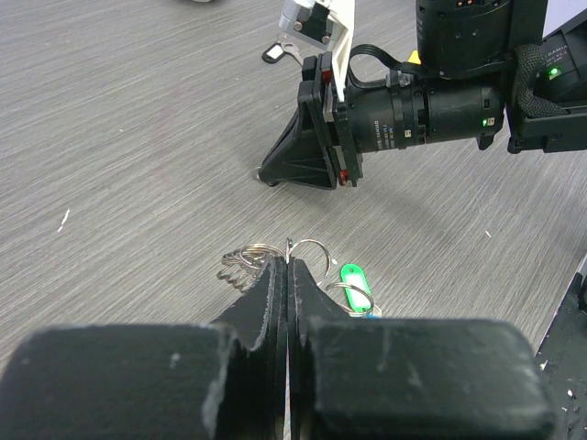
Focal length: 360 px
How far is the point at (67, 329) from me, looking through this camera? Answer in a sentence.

The distance from the camera to the point at (67, 329) is 3.4 cm.

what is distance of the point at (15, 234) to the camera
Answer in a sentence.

The distance between the camera and the point at (15, 234) comes out to 29.0 cm.

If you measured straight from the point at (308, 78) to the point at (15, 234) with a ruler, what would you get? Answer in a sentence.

Measured in 3D, the distance from the point at (308, 78) to the point at (15, 234) is 26.8 cm.

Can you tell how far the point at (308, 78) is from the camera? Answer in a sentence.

From where the picture was taken, the point at (308, 78) is about 28.1 cm away.

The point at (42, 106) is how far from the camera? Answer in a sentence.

The picture puts the point at (42, 106) at a depth of 36.0 cm.

